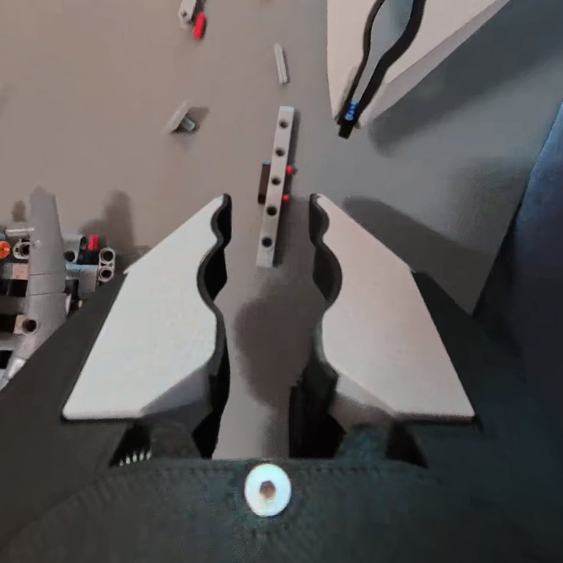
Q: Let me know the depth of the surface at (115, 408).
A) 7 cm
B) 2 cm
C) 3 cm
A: A
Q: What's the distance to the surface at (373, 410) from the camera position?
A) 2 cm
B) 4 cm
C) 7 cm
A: C
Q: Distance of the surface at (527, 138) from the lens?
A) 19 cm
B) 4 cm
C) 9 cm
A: A
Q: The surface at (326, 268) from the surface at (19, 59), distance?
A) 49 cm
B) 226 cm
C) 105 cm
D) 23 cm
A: D
